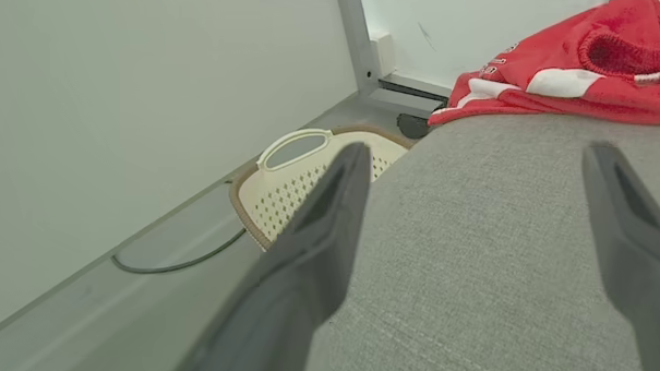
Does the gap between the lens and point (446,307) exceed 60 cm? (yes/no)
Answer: no
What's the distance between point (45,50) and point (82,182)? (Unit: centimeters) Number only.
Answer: 18.1
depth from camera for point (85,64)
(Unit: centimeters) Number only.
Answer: 77.5
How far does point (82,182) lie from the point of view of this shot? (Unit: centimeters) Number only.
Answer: 82.0
